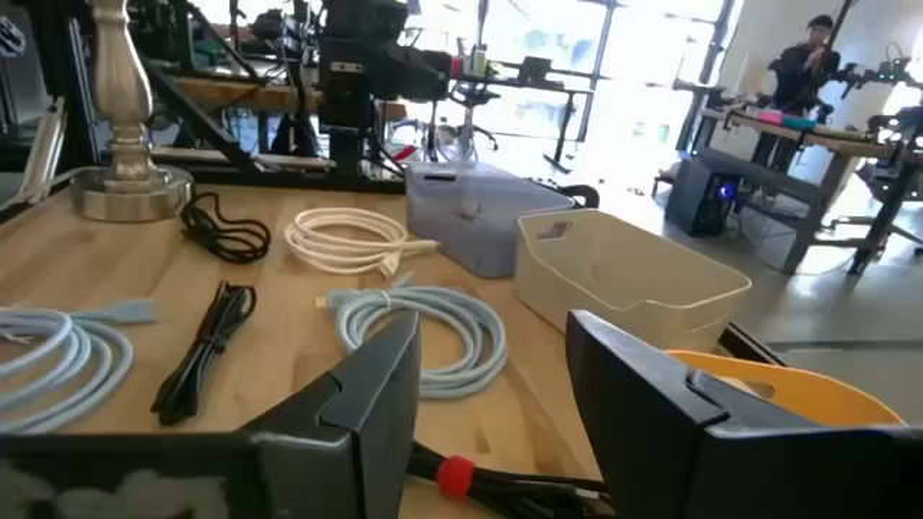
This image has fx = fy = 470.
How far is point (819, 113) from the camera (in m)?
3.348
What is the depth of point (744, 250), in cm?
325.0
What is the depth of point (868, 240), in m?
3.106
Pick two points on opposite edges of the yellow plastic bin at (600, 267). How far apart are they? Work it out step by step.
Actual span ≈ 20.1 cm
Edge pixels: (517, 260), (741, 299)
Span in the image = √((741 - 517)² + (299 - 260)²) = 227 px
